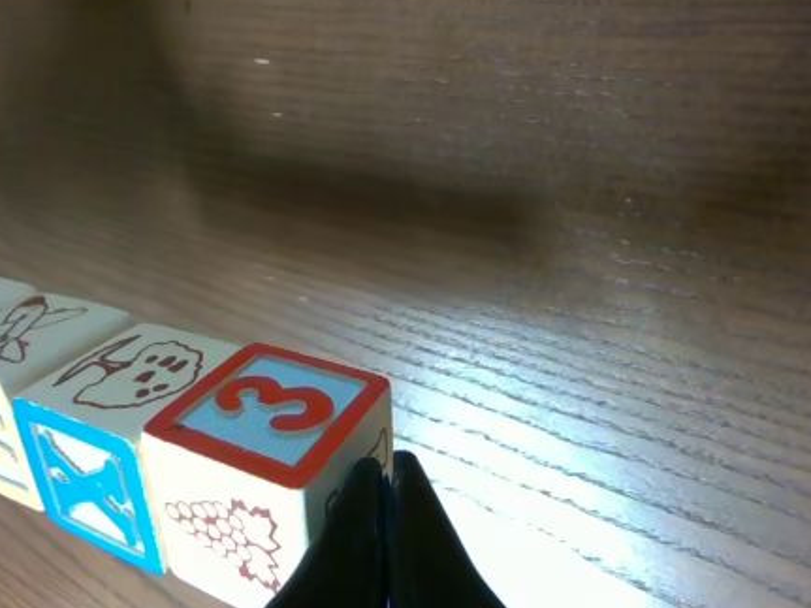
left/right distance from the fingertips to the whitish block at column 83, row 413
left by 48 millimetres
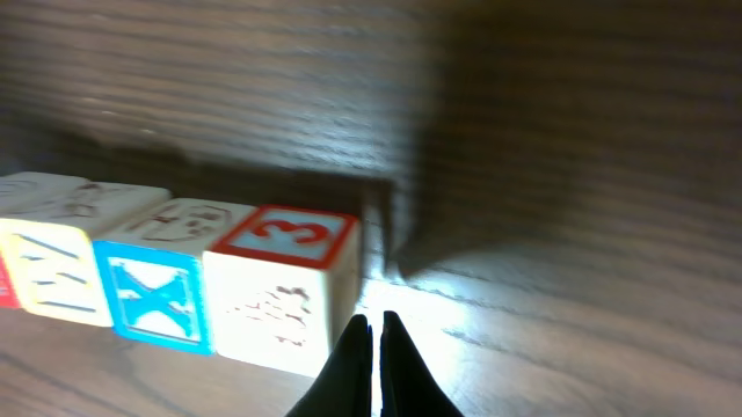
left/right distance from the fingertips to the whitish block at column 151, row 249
left by 51 millimetres
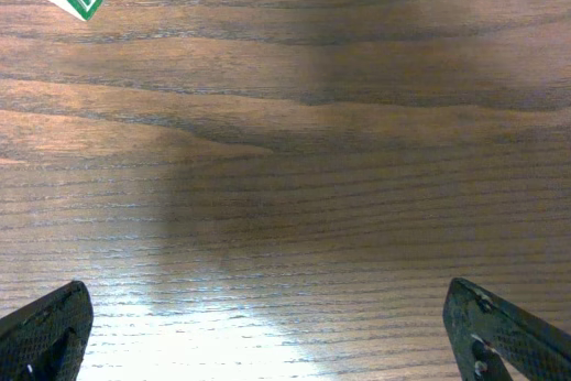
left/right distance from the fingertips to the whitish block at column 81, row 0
left by 74 millimetres
